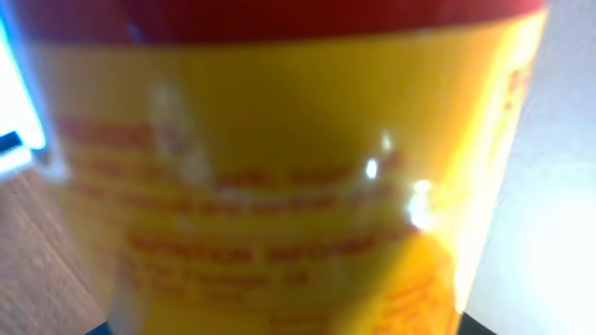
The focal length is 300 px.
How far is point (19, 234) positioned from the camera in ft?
0.570

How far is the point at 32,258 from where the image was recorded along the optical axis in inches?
7.11

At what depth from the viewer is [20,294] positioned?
0.173 meters

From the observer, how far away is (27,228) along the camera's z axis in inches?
7.01

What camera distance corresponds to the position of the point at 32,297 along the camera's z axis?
179 millimetres

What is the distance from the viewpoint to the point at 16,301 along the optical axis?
0.560 feet

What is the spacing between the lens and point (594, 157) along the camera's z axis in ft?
0.546

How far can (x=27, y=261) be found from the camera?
17.8 cm

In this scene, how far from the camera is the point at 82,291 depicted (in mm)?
215
